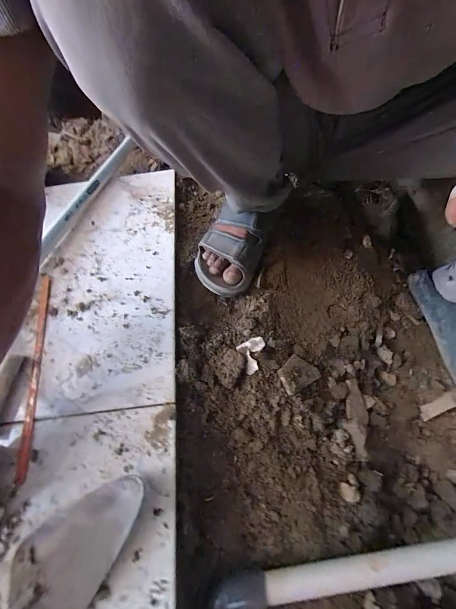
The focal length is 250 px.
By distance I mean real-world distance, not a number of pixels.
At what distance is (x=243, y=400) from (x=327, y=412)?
0.420 ft

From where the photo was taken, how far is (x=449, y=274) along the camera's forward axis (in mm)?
463

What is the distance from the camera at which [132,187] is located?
55.1 centimetres

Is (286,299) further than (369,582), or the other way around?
(286,299)

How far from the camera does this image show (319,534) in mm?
324

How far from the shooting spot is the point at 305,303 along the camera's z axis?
1.480 feet

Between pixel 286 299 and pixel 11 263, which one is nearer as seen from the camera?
pixel 11 263

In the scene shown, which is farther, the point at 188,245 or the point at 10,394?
the point at 188,245

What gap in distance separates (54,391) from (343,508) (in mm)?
421

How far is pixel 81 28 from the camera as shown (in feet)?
0.42

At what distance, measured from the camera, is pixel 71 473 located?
0.967ft

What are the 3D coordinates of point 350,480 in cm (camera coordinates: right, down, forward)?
(17.1, 24.6, 35.6)

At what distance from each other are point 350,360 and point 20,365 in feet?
1.67

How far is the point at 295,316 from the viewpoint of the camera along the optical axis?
1.414ft

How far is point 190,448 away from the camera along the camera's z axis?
0.33 meters

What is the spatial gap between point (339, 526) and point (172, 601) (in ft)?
0.71

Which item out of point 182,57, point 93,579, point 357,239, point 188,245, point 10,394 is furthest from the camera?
point 357,239

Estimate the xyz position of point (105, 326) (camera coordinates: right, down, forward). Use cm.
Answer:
(-18.9, 3.3, 39.1)

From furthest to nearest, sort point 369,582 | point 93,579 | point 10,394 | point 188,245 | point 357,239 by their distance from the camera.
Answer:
point 357,239 → point 188,245 → point 10,394 → point 369,582 → point 93,579

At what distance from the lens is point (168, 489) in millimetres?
282

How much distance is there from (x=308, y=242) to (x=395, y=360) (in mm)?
274

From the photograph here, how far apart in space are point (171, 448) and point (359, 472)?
277mm

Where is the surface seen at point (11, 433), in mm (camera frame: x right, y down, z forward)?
(-271, 161, 318)
